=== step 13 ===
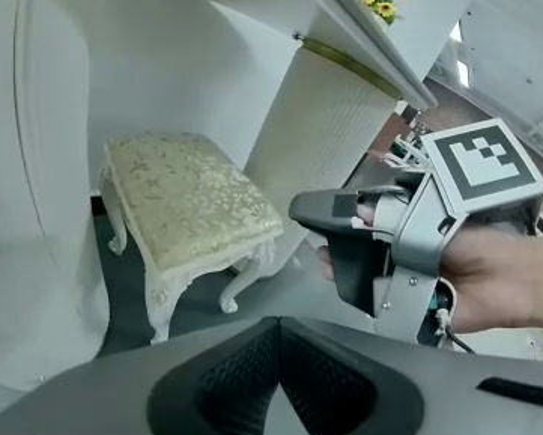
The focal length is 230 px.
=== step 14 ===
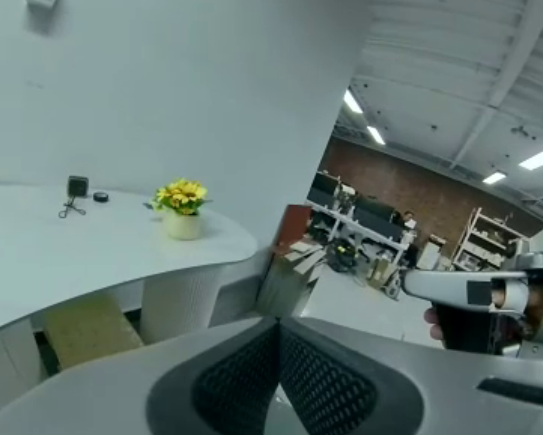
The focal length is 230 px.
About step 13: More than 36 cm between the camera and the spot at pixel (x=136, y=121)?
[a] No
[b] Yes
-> b
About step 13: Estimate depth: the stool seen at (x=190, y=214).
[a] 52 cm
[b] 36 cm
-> b
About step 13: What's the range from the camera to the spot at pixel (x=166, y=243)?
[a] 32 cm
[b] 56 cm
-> a
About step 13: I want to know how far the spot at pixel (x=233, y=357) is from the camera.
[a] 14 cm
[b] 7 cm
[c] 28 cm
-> b
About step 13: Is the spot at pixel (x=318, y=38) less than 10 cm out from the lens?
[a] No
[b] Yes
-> a
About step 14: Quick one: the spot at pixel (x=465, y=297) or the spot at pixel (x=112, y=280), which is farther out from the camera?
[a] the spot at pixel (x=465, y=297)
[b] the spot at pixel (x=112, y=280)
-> b
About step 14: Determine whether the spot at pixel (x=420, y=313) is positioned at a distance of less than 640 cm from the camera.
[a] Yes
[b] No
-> a
